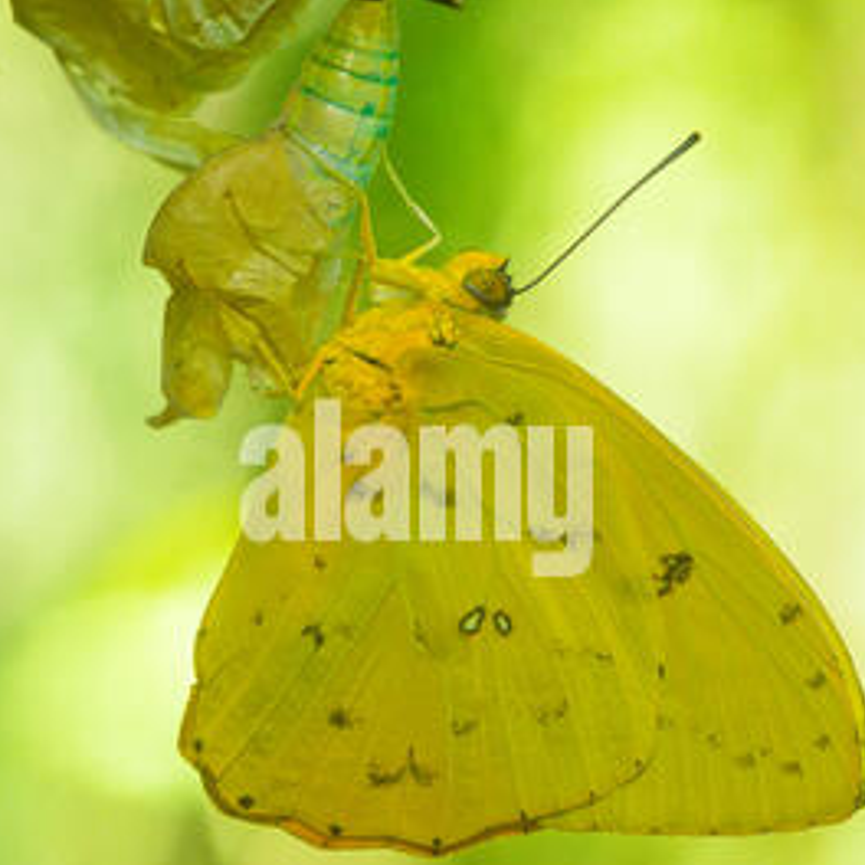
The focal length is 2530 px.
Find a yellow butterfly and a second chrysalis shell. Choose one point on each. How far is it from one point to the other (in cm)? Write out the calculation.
Yellow butterfly: pixel (516, 647), depth ≈ 15.8 cm
Second chrysalis shell: pixel (276, 224), depth ≈ 13.6 cm
Offset across the image ≈ 2.7 cm
Depth offset = 15.8 - 13.6 = 2.2 cm
Distance = √(offset across the image² + depth offset²) = √(2.7² + 2.2²) = 3.5 cm
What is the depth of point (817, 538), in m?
0.189
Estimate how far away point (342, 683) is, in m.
0.157
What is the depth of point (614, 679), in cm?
15.4
